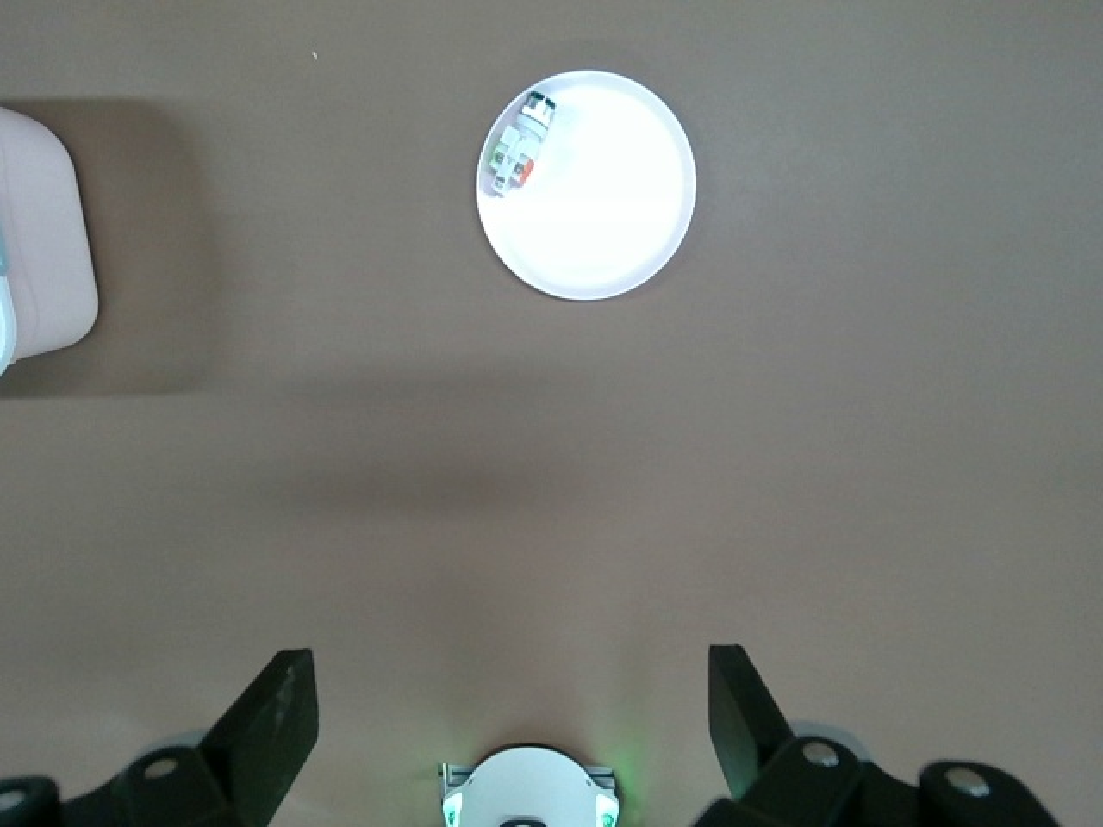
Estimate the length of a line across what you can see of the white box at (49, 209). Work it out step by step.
Physical size ≈ 18.1 cm
Edges: (49, 131), (49, 350)
Apparent size = 350 − 131 = 219 px
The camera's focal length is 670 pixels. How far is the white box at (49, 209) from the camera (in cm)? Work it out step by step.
Depth = focal length × physical size ÷ apparent size = 670 × 18.1 ÷ 219 = 55.4 cm
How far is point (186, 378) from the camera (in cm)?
62.5
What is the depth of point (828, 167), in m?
0.570
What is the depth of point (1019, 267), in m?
0.584
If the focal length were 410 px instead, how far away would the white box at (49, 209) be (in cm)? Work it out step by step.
Depth = focal length × physical size ÷ apparent size = 410 × 18.1 ÷ 219 = 33.9 cm
